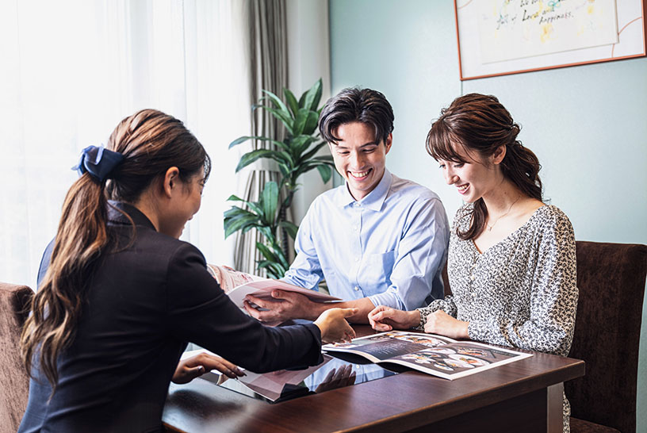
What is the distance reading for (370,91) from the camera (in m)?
2.09

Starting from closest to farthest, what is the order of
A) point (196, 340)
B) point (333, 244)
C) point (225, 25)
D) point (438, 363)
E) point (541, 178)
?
point (196, 340), point (438, 363), point (333, 244), point (541, 178), point (225, 25)

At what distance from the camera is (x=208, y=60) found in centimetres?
318

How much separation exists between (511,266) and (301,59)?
7.56ft

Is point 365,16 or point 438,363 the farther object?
point 365,16

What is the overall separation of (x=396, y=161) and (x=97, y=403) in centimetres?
250

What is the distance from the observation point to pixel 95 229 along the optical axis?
102 centimetres

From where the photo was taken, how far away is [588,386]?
176 centimetres

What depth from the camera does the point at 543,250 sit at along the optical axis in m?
1.53

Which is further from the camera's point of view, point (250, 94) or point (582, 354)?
point (250, 94)

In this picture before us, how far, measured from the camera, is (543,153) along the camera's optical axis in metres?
2.65

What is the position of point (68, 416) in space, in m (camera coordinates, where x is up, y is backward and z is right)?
(-0.32, -0.98, -0.41)

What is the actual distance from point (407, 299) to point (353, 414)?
91 centimetres

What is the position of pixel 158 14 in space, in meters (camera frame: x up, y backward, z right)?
(0.96, -2.95, -0.79)

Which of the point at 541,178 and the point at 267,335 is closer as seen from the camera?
the point at 267,335

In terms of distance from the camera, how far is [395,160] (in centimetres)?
328

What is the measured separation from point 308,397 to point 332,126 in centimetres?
117

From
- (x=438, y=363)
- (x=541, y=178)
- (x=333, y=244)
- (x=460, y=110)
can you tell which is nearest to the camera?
(x=438, y=363)

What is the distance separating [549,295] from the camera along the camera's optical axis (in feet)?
4.87

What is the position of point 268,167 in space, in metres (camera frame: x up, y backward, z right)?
(0.27, -3.42, -0.31)

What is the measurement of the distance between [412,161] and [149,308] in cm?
237

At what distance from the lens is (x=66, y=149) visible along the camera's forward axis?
2621mm

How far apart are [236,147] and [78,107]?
870 millimetres
